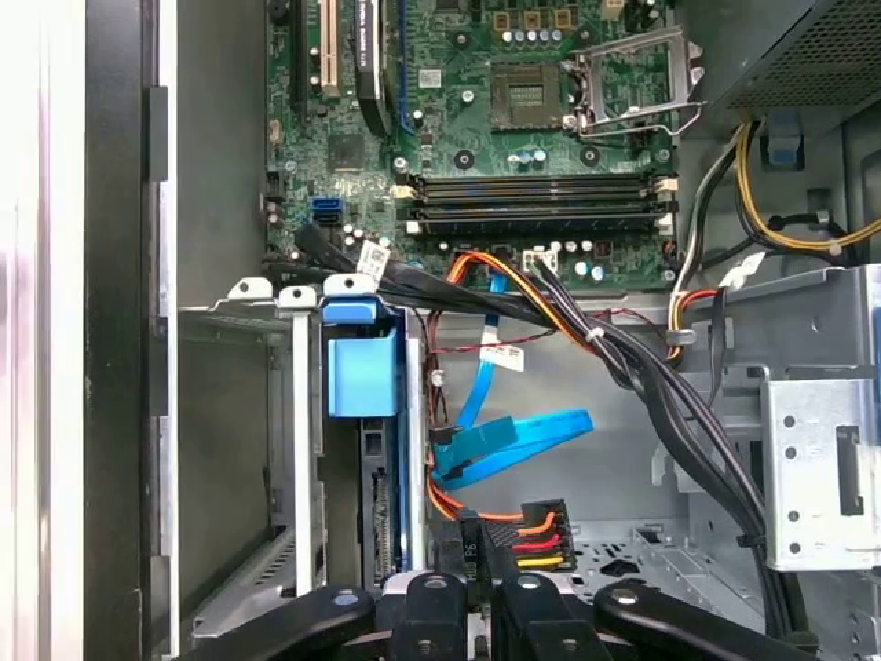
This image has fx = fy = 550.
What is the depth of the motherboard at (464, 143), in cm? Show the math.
Physical size ≈ 24.3 cm
Edge pixels: (267, 141), (673, 147)
Apparent size = √((673 − 267)² + (147 − 141)²) = 406 px
Distance from the camera = focal length × physical size ÷ apparent size = 550 × 24.3 ÷ 406 = 32.9 cm
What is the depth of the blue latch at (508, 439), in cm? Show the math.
Physical size ≈ 1.9 cm
Edge pixels: (499, 418), (518, 461)
Apparent size = √((518 − 499)² + (461 − 418)²) = 47 px
Distance from the camera = focal length × physical size ÷ apparent size = 550 × 1.9 ÷ 47 = 22.2 cm
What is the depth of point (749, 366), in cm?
24.7
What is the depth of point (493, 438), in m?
0.228
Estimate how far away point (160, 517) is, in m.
0.173
